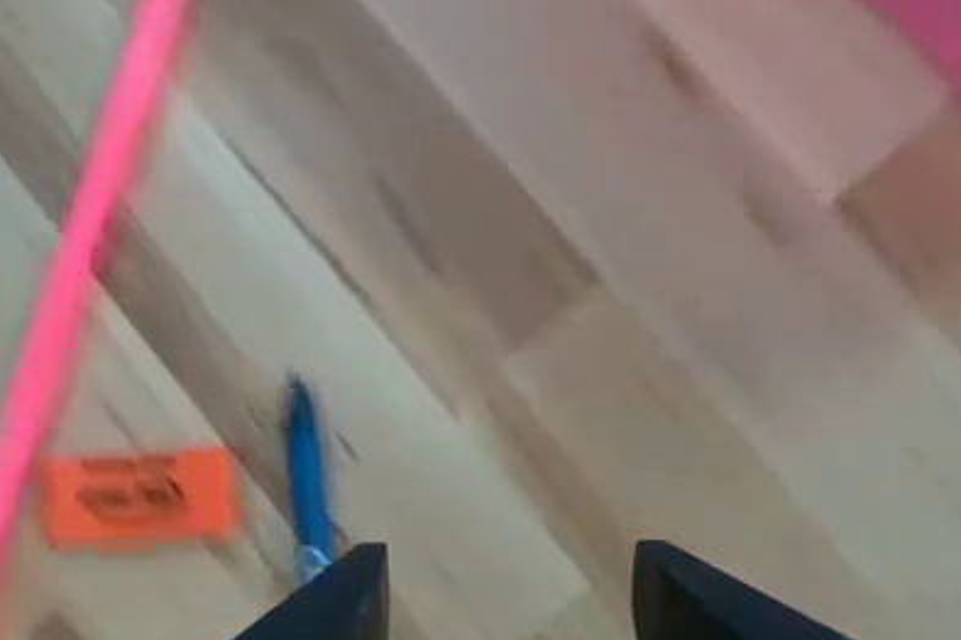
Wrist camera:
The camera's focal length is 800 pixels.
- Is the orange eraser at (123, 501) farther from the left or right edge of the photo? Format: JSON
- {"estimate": "right"}
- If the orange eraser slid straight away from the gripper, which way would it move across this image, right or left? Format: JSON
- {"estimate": "left"}
